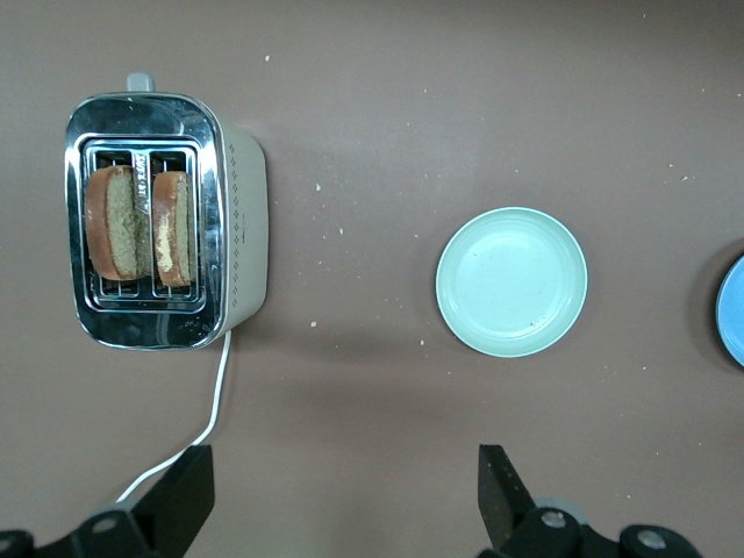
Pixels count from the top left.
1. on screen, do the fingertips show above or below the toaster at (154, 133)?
below
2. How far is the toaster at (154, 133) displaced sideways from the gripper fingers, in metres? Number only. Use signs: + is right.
-0.197
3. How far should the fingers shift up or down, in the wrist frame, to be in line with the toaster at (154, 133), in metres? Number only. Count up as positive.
0.180
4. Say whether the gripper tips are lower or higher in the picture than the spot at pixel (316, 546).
higher
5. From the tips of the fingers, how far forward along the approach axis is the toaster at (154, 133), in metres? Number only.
0.268
